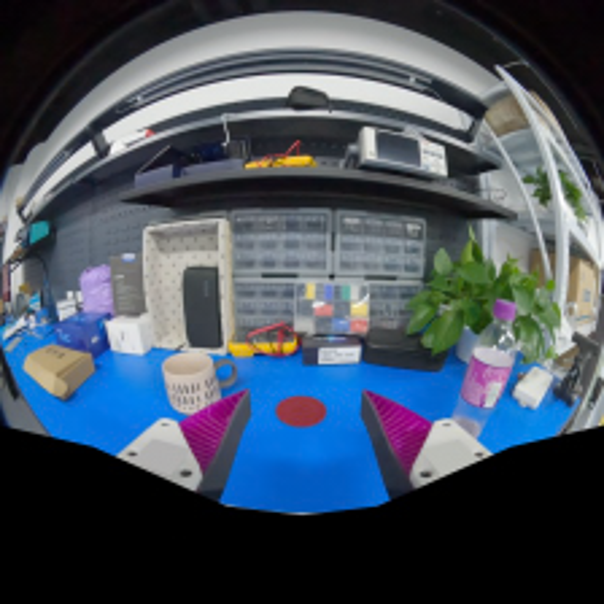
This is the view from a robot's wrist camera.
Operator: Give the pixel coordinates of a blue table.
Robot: (303, 465)
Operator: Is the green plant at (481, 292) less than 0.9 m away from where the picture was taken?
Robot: yes
